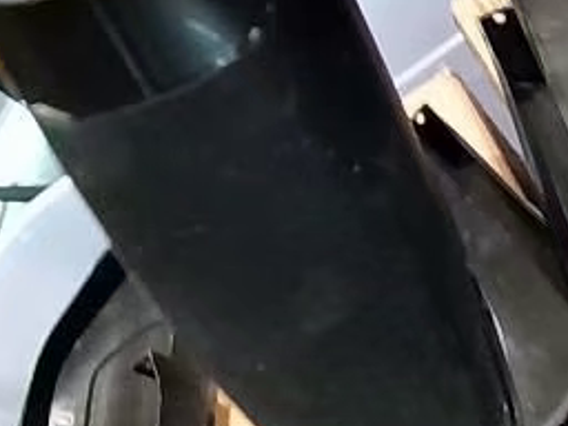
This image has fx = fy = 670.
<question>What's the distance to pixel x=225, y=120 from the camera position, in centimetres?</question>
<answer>6.2 centimetres.</answer>
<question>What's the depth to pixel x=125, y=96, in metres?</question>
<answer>0.061 metres.</answer>
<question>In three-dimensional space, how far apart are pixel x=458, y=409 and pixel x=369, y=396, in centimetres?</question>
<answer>1.3 centimetres.</answer>
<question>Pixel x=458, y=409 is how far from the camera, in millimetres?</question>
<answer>87 millimetres.</answer>
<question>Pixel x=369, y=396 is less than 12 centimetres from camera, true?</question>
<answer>Yep.</answer>
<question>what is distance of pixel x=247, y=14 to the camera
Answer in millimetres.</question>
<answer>59 millimetres.</answer>
